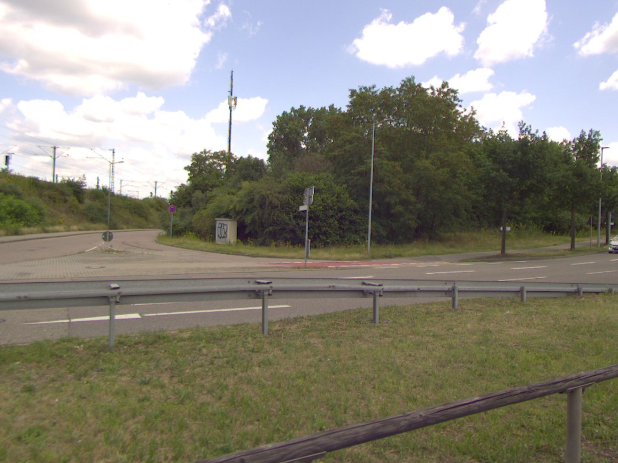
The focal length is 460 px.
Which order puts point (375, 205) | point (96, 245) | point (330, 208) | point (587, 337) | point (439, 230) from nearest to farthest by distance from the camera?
point (587, 337)
point (96, 245)
point (330, 208)
point (439, 230)
point (375, 205)

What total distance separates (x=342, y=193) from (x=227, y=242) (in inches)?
369

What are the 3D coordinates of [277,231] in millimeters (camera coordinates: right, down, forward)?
(-2341, 34, 34446)

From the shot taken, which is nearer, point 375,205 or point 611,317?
point 611,317

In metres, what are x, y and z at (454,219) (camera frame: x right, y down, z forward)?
(13.12, -1.04, 41.70)

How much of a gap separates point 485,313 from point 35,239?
31577 millimetres

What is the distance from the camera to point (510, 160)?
92.0 ft

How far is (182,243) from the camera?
111ft

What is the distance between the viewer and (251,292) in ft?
22.7

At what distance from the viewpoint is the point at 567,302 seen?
9274mm

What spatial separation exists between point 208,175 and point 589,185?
34.6m

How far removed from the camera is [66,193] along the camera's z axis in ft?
197

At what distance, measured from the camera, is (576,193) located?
3809 centimetres

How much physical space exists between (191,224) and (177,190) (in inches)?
262

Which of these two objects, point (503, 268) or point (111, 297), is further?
point (503, 268)

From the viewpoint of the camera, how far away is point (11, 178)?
5340 centimetres

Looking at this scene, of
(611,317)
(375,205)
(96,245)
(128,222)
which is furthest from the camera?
(128,222)

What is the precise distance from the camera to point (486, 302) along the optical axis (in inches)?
348

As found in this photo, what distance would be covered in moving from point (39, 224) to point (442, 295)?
130 ft

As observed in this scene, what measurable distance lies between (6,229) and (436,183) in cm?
3280

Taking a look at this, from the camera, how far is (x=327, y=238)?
34.1 m

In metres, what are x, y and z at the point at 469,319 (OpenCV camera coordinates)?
(2.56, 1.35, 7.38)

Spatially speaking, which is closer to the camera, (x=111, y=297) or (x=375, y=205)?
(x=111, y=297)
